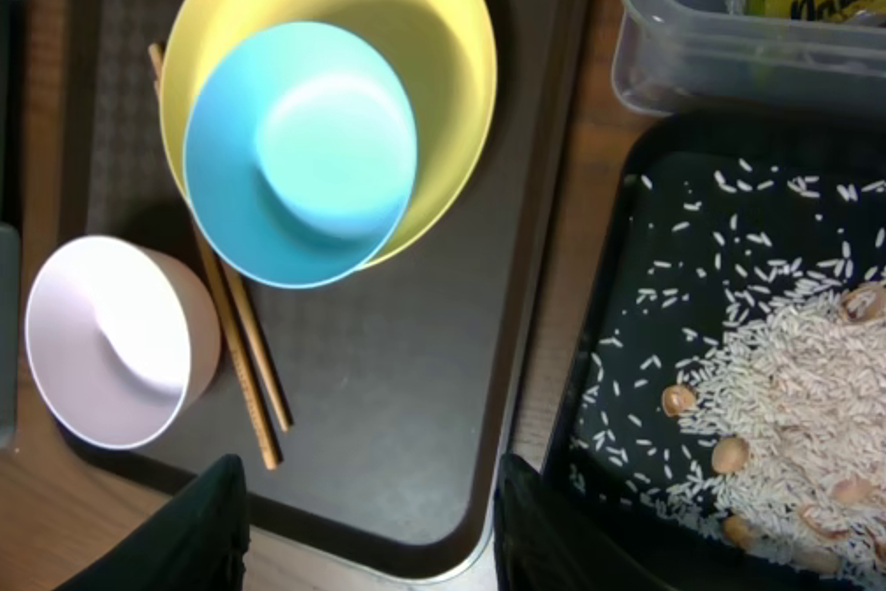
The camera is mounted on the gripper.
* **object width the light blue bowl (inches):** 5
* **the yellow plate distance from lens (inches):** 11
* **depth of the light blue bowl (inches):** 12
